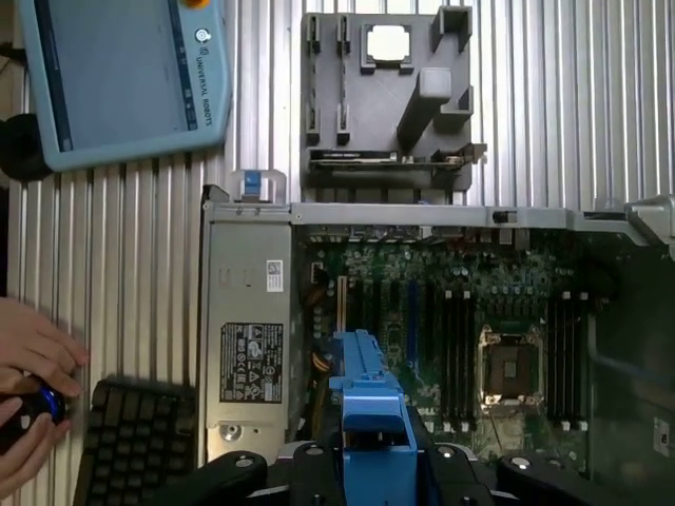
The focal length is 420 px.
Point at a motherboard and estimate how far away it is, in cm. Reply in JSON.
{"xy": [452, 327], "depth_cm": 48.0}
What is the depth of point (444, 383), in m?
0.478
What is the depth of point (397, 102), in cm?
49.9
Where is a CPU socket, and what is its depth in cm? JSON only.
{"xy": [508, 366], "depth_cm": 47.9}
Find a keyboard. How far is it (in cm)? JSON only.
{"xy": [137, 432], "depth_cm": 46.1}
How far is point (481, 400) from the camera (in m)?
0.477
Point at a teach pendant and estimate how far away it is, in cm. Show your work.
Pixel: (116, 75)
Endpoints: (31, 86), (227, 70)
Apparent size = sqrt((227 - 31)^2 + (86 - 70)^2) = 197 px
Actual size: about 23.0 cm
Distance from the camera = focal length * actual size / apparent size = 420 * 23.0 / 197 = 49.0 cm
